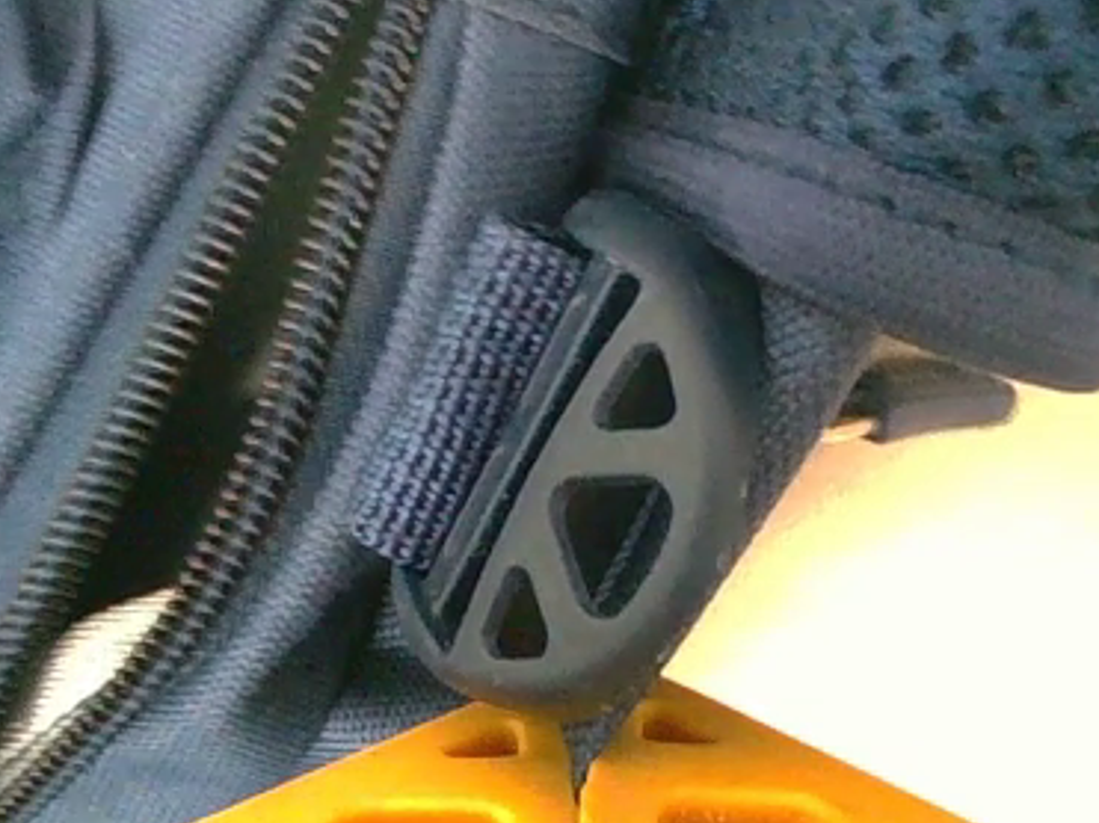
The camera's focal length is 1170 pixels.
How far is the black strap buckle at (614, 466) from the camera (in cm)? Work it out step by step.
Actual span ~ 3.4 cm
Opposite edges: (499, 703), (716, 256)
Span in the image = sqrt((716 - 499)**2 + (703 - 256)**2) = 497 px
Distance from the camera = focal length * actual span / span in the image = 1170 * 3.4 / 497 = 8.0 cm
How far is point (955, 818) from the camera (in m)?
0.069
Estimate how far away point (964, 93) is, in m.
0.079
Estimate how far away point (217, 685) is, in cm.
10.6
